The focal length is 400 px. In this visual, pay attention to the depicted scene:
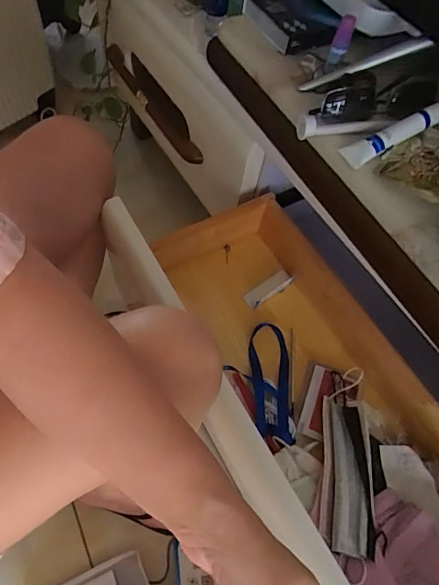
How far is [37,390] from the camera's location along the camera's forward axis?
23.3cm

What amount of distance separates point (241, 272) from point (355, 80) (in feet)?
1.059

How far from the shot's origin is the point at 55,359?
0.224 meters

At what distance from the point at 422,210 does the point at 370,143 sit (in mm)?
90

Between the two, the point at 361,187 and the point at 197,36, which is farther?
the point at 197,36

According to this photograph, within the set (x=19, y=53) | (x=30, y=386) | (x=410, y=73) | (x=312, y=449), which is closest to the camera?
(x=30, y=386)

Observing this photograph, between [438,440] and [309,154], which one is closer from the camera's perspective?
[309,154]

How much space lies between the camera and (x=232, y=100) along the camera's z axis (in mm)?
568

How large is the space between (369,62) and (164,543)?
723mm

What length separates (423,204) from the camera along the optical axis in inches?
16.09

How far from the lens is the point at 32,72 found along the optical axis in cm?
93.8

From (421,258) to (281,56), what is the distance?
30.8 centimetres

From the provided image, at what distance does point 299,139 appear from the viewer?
46.0 cm

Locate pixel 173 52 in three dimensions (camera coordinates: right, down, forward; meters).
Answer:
(-0.079, -0.384, 0.674)

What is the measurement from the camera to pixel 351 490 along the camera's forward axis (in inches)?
18.91

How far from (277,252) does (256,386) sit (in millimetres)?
240

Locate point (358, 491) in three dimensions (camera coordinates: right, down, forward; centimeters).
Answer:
(16.0, 23.6, 48.2)

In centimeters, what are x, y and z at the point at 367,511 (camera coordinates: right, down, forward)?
(16.6, 25.2, 46.8)

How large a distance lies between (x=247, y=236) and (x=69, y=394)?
0.508 metres

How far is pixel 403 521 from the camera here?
18.59 inches

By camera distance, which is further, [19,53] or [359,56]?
[19,53]

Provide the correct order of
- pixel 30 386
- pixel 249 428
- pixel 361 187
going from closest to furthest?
pixel 30 386 < pixel 249 428 < pixel 361 187

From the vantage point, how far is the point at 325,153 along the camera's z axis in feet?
1.464
